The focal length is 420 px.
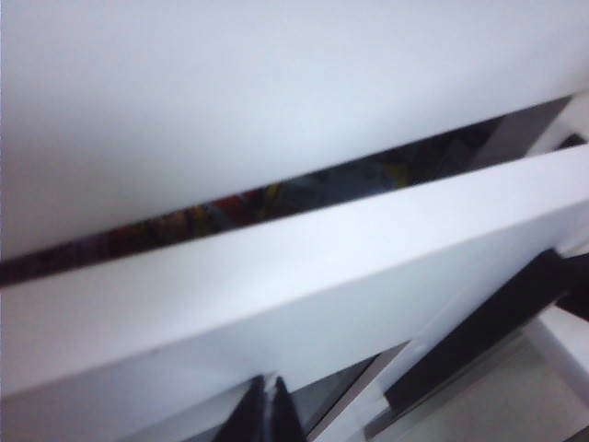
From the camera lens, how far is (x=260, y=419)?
0.081 m
